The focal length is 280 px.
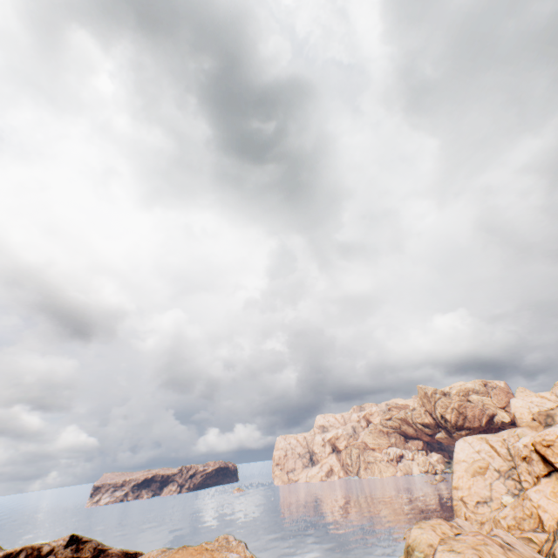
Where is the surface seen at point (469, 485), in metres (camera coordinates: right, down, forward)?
(51.34, 55.57, 75.19)

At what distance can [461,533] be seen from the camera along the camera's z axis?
2928 centimetres

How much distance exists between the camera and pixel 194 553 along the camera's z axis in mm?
37656

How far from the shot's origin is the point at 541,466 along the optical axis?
198 feet

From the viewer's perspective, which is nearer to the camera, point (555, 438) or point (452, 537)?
point (452, 537)

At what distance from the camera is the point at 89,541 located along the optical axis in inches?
2601

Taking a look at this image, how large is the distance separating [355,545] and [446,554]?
5800 cm

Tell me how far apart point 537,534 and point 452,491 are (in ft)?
142

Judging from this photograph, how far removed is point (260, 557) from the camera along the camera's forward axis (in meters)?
66.8

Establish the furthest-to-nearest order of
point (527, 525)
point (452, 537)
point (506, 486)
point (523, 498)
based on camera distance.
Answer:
1. point (506, 486)
2. point (523, 498)
3. point (527, 525)
4. point (452, 537)

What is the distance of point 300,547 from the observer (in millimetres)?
70625

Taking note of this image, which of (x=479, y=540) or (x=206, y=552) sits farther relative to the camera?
(x=206, y=552)

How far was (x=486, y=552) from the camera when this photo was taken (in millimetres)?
25141

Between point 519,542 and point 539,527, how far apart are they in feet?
126

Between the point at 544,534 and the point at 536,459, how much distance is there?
97.1ft

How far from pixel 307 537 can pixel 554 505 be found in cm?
5784

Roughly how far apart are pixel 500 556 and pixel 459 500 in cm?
6526

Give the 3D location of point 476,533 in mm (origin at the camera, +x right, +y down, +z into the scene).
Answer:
(20128, 25905, 28438)

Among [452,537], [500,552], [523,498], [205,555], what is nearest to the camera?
[500,552]

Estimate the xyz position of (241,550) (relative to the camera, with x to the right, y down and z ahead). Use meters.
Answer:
(-6.94, 50.86, 52.25)

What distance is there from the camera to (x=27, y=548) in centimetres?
5722

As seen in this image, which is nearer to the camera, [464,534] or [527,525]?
[464,534]

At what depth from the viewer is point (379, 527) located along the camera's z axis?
7825 cm
